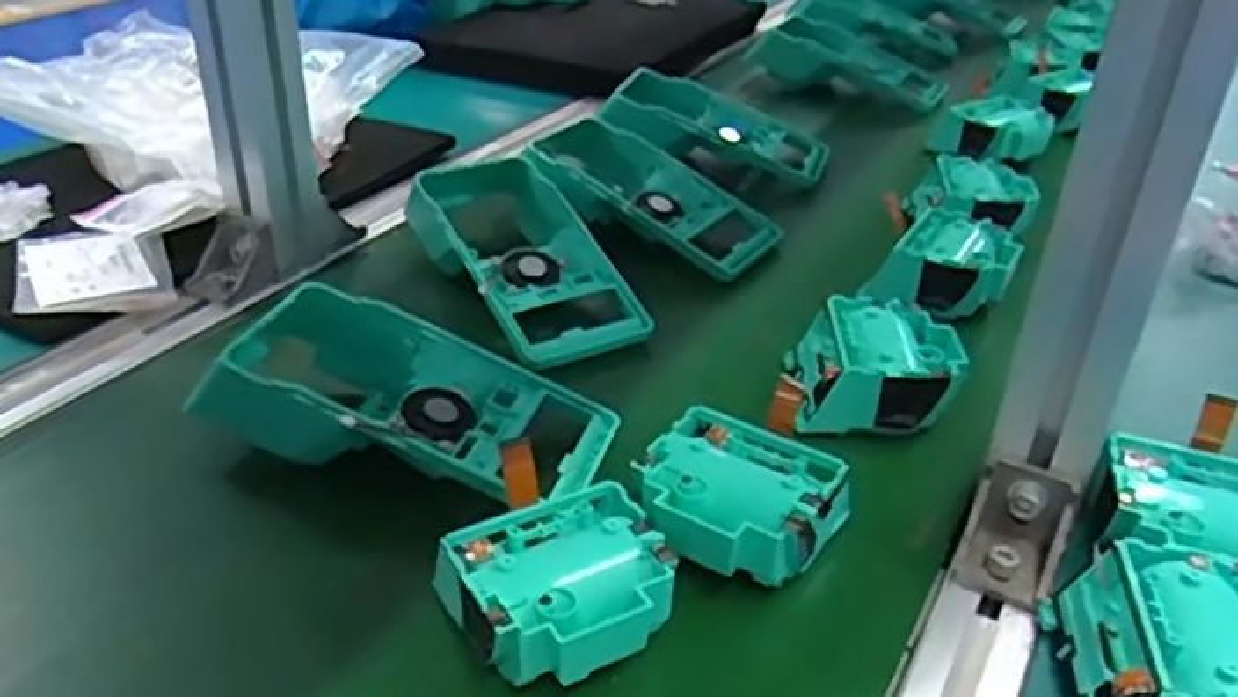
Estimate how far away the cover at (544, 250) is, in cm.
60.9
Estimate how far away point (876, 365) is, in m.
0.50
